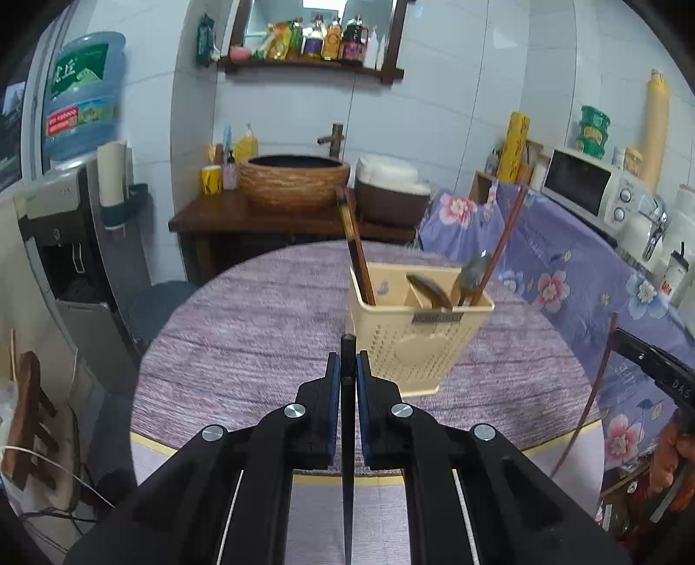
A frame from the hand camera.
[INFO] viewer distance to pixel (495, 141): 1.063 m
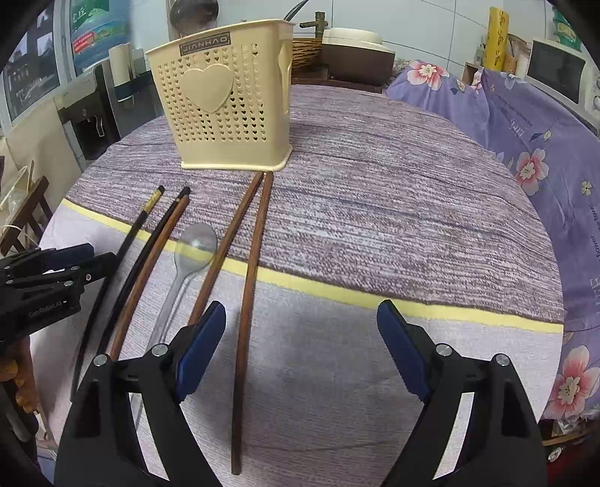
[INFO] viewer distance to pixel (341, 434): 0.088 m
